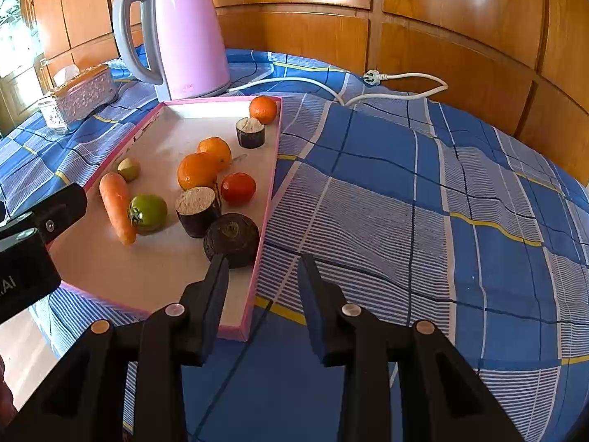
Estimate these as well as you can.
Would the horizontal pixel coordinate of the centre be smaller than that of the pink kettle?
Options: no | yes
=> no
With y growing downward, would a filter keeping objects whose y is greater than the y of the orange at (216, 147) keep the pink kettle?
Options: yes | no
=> no
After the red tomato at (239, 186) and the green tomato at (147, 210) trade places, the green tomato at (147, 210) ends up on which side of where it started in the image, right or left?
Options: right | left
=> right
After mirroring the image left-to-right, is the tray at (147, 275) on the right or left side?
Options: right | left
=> right
